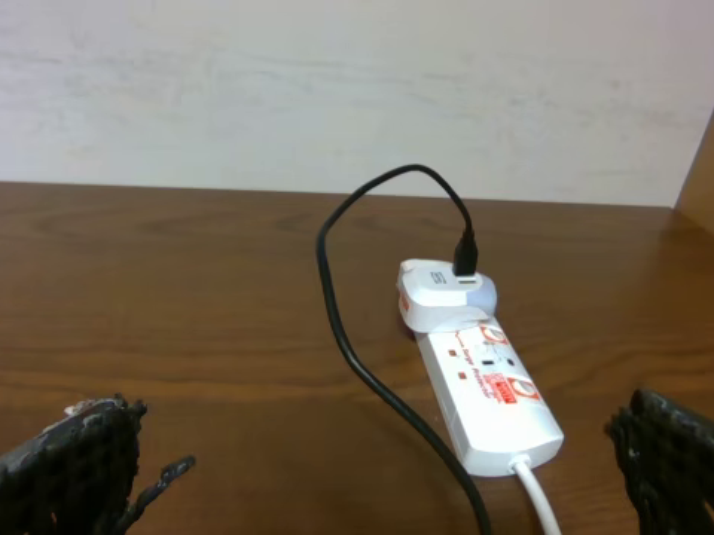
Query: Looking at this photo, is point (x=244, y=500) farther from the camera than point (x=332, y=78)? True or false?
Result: False
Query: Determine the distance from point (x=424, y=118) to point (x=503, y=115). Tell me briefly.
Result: Somewhere around 10.1 centimetres.
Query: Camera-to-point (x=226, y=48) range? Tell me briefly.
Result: 52.4 centimetres or so.
